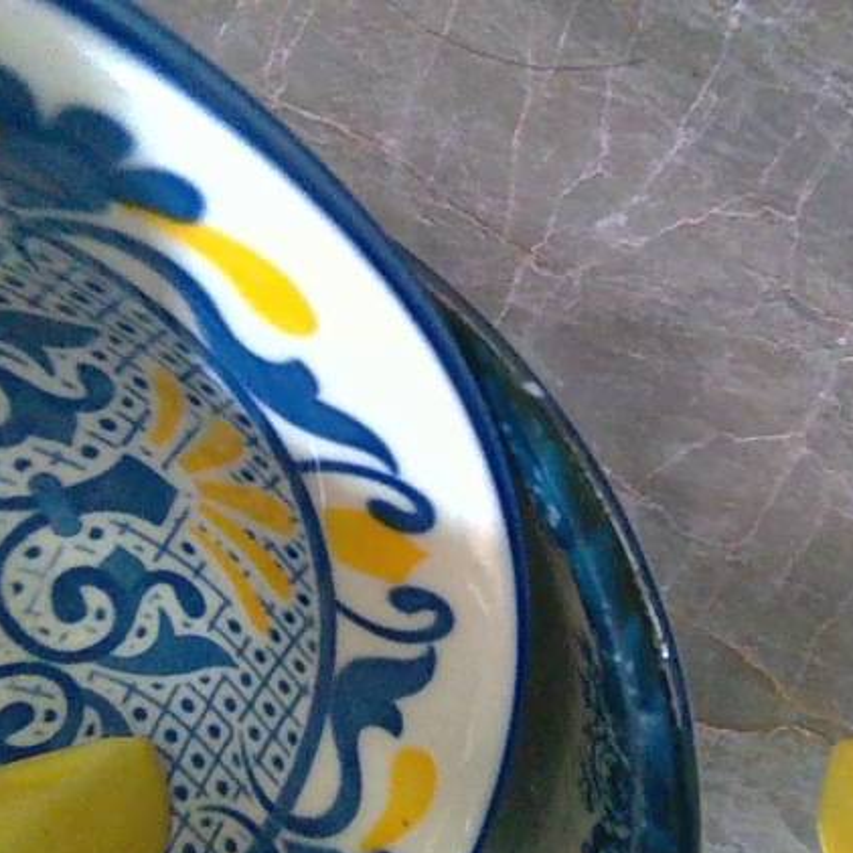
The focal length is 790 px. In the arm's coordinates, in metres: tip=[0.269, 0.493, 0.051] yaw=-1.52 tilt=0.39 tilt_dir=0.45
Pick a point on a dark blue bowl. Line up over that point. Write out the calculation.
Dark blue bowl: at (612, 669)
Going straight down, the gripper lands at: (493, 777)
Error right in the image: about 0.013 m
Error up in the image: about 0.023 m
Image right, in the arm's axes = (cos(yaw), sin(yaw)) = (cos(-1.52), sin(-1.52)) = (0.051, -0.999)
Image up, in the arm's axes = (-sin(yaw), cos(yaw)) = (0.999, 0.051)
Move = error right * image right + error up * image up = 0.013 * (0.051, -0.999) + 0.023 * (0.999, 0.051) = (0.024, -0.012) m
Goal = tip + move = (0.269, 0.493) + (0.024, -0.012) = (0.293, 0.481) m
Length of the move = sqrt(0.024^2 + (-0.012)^2) = 0.027 m
Lined up before moving (within 0.02 m)? 0.027 >= 0.02, so no
